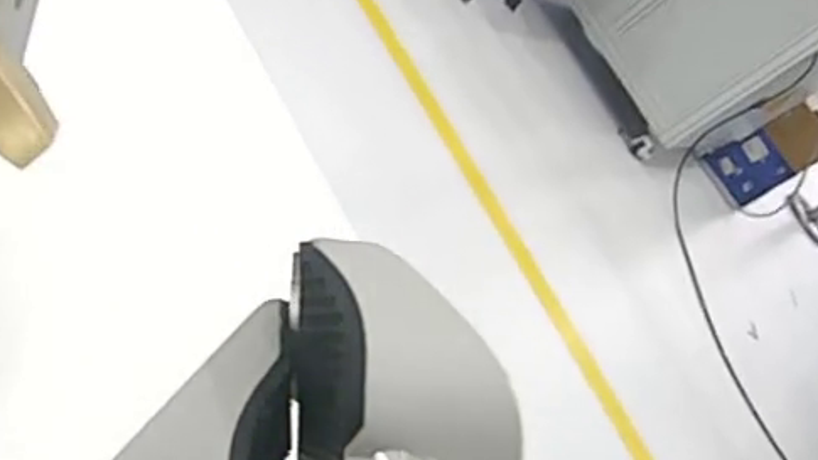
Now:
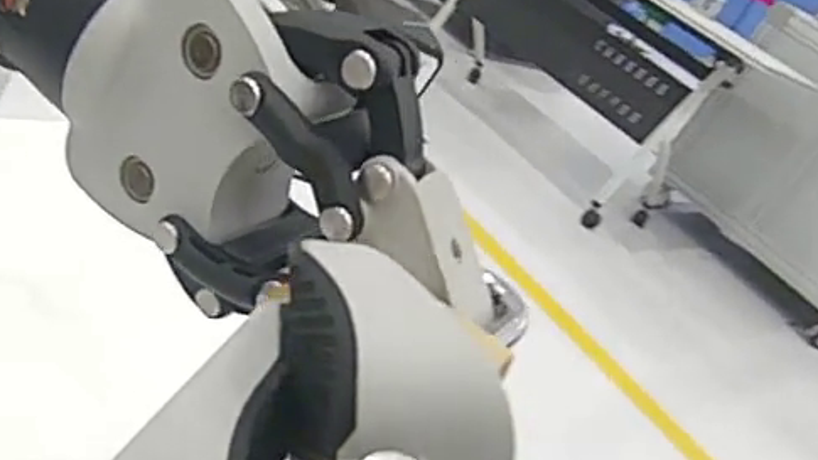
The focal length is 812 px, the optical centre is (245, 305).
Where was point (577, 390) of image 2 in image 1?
[416, 156]
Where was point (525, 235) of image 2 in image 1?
out of view
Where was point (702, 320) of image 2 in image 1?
[543, 113]
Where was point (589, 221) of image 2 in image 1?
out of view
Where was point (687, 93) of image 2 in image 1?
out of view
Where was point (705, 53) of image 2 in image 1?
out of view
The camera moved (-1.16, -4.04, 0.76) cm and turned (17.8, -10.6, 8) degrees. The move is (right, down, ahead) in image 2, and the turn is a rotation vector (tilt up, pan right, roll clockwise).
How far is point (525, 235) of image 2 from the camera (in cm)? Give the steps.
Match in image 1: out of view, so can't triangulate
Depth ~ 271.2 cm
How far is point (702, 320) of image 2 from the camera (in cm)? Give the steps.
Match in image 1: (543, 113)
Lens distortion: small
Corrected for the turn = (543, 113) rotated by (-17.8, 10.6, -8) degrees = (700, 311)
Parallax in y = 311 - 320 = -9 px, too small to triangulate
Depth ~ 268.7 cm
